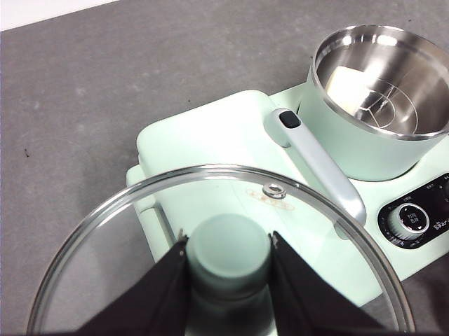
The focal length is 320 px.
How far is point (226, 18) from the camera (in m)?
0.592
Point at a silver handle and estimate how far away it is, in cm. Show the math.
Position in the image: (284, 126)
Endpoints: (271, 113), (365, 209)
Size in pixels = sqrt((365 - 271)**2 + (209 - 113)**2) = 134 px
Real size ~ 12.7 cm
Distance from the camera = focal length * real size / size in pixels = 320 * 12.7 / 134 = 30.3 cm
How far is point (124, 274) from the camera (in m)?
0.337
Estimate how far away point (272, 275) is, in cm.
9.8
